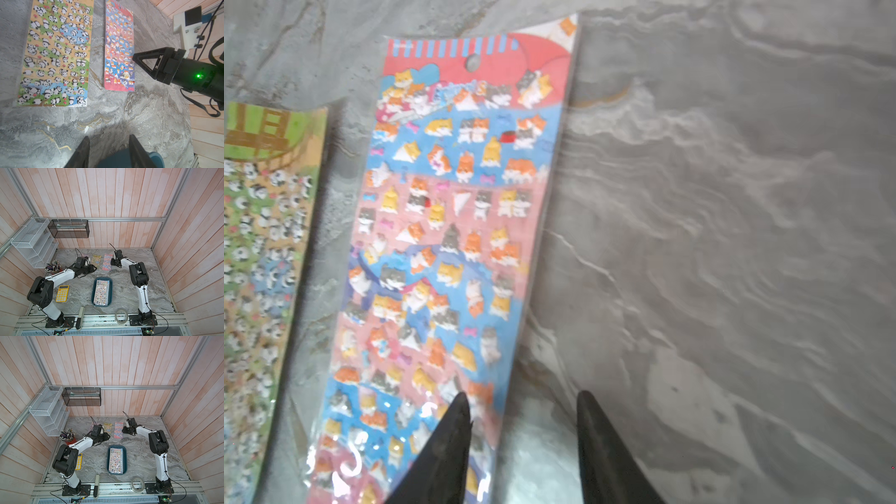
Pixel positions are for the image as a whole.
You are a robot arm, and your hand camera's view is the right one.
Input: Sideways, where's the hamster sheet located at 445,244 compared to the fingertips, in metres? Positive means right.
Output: -0.036
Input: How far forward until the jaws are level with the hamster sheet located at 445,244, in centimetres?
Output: 4.9
